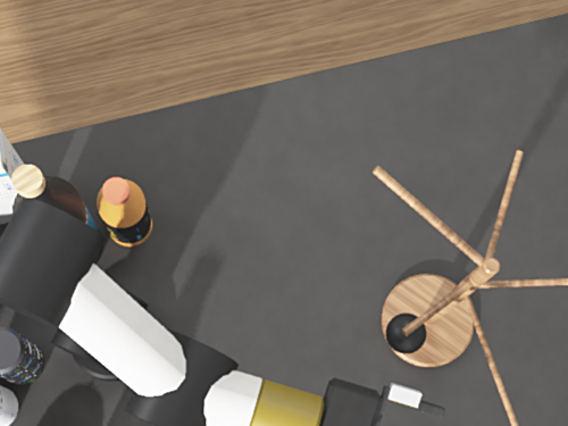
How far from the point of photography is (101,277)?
88.9cm

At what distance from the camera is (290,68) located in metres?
2.244

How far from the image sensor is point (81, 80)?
221.4 centimetres

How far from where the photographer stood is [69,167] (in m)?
1.358

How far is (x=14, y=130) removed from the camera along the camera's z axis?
2.179 meters

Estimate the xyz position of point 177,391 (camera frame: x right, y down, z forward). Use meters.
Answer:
(-0.097, 0.163, 0.936)

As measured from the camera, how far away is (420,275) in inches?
52.31

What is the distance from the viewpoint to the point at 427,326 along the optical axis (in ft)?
4.299

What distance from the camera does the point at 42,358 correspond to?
127.2 centimetres

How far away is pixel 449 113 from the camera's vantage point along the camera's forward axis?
4.602 feet
